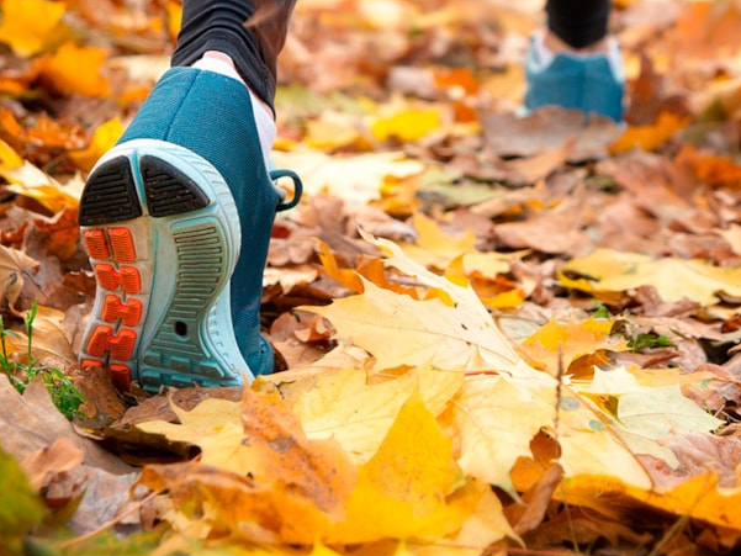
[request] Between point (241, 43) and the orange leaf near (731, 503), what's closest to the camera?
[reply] The orange leaf near (731, 503).
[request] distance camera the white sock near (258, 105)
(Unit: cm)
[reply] 89.0cm.
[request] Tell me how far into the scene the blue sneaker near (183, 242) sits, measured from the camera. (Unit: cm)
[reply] 82.5cm.
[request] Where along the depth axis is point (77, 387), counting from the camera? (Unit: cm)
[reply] 85.9cm.
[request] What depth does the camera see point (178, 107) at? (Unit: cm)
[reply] 83.0cm.
